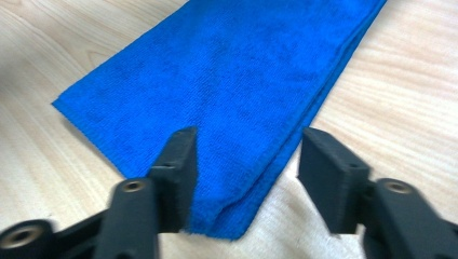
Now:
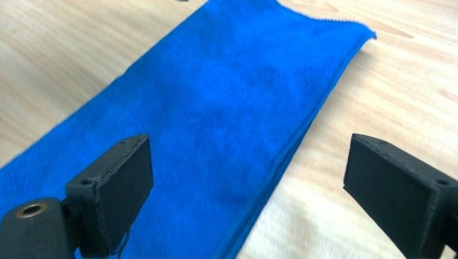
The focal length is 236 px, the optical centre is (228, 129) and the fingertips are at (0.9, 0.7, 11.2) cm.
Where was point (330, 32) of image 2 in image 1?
out of view
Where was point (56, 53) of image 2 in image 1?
out of view
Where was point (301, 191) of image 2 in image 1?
[363, 78]
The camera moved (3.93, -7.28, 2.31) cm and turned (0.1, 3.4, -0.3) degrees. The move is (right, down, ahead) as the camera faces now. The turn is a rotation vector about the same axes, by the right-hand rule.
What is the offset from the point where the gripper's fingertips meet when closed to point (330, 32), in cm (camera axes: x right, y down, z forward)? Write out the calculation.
Match in image 1: out of view, so can't triangulate
Depth by eye ≈ 19.7 cm
Right of the camera = (x - centre x) * depth / focal length = (330 - 228) * 19.7 / 236 = 8.5 cm
Down from the camera = (y - centre y) * depth / focal length = (32 - 129) * 19.7 / 236 = -8.1 cm
From the fingertips = (right, down, depth) - fingertips = (8.5, -8.1, 19.7) - (0.9, 0.7, 11.2) = (7.6, -8.8, 8.5) cm
Between the fingers? no
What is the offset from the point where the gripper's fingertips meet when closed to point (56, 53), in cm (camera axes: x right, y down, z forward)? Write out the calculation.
Match in image 1: out of view, so can't triangulate
Depth by eye ≈ 22.0 cm
Right of the camera ≈ -16.2 cm
Down from the camera ≈ -7.2 cm
From the fingertips = (right, down, depth) - fingertips = (-16.2, -7.2, 22.0) - (0.9, 0.7, 11.2) = (-17.1, -7.9, 10.8) cm
Between the fingers? no
